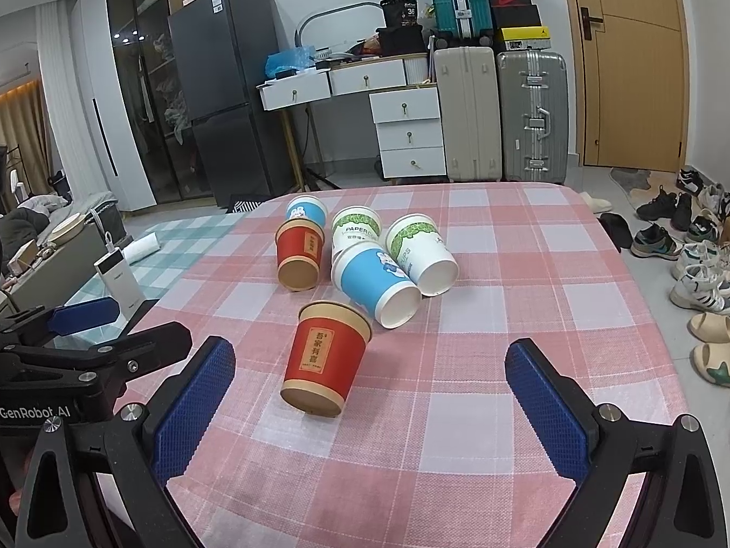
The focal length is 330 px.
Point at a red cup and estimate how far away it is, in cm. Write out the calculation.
Position in the image: (299, 239)
Edge pixels: (299, 218), (299, 290)
Size in pixels = 290 - 218 = 72 px
Actual size: about 10.3 cm
Depth = focal length * actual size / size in pixels = 330 * 10.3 / 72 = 47.2 cm
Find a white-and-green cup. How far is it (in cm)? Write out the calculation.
Position in the image: (413, 241)
Edge pixels: (400, 218), (441, 292)
Size in pixels = sqrt((441 - 400)^2 + (292 - 218)^2) = 85 px
Actual size: about 10.5 cm
Depth = focal length * actual size / size in pixels = 330 * 10.5 / 85 = 40.8 cm
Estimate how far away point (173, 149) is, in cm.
243.0
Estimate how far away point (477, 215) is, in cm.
54.6
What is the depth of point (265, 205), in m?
0.767
